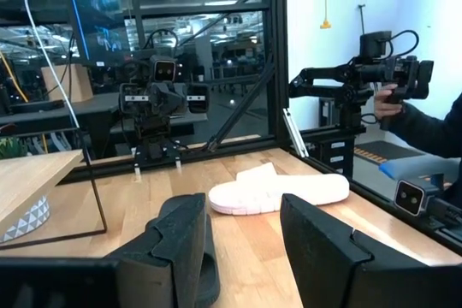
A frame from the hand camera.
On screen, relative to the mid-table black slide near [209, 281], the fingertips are higher.
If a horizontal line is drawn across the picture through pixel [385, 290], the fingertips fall above it.
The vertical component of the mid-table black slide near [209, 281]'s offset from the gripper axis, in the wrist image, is 17 centimeters down.
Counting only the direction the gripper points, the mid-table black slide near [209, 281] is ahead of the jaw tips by 14 centimeters.
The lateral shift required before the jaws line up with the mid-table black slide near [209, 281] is 2 centimeters to the left.
